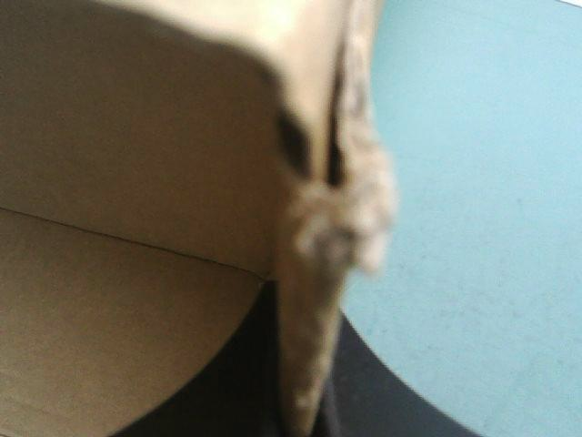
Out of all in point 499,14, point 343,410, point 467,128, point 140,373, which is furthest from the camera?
point 499,14

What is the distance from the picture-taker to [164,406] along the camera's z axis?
67 millimetres

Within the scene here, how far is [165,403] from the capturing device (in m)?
0.07

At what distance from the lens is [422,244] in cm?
23.8

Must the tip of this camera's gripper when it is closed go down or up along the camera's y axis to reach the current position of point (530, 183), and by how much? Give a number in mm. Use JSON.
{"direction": "up", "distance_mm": 40}

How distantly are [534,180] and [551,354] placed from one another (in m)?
0.10

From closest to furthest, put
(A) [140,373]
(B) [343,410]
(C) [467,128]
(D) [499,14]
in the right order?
(B) [343,410] < (A) [140,373] < (C) [467,128] < (D) [499,14]

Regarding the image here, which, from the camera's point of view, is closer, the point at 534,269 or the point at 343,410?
the point at 343,410

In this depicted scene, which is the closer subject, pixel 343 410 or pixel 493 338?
pixel 343 410

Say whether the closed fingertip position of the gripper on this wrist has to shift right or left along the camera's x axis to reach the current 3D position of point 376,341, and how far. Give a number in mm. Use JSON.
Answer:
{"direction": "right", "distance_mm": 39}

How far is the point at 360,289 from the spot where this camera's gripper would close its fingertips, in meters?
0.11

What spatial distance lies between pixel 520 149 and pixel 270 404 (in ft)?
0.84

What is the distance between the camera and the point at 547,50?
32.0 centimetres

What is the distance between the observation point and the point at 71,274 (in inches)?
8.69

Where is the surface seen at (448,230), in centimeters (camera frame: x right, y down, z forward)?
(8.6, 1.8, 24.3)

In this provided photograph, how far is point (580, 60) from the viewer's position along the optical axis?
1.036ft

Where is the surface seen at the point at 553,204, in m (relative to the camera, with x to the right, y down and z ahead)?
(0.148, 0.004, 0.254)

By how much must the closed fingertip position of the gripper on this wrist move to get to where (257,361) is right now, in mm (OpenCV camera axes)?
(-7, -3, -42)

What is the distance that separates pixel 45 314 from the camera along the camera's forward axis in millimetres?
212

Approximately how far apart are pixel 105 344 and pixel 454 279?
170 millimetres

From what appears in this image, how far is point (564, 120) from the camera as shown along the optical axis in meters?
0.29

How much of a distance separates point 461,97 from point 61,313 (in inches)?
10.30

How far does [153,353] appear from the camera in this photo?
0.20 m

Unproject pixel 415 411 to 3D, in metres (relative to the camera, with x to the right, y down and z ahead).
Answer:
(0.018, 0.031, 0.066)

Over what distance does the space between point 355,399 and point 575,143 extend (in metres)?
0.27

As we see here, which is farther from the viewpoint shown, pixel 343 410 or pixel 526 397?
pixel 526 397

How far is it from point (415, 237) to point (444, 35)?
0.17 m
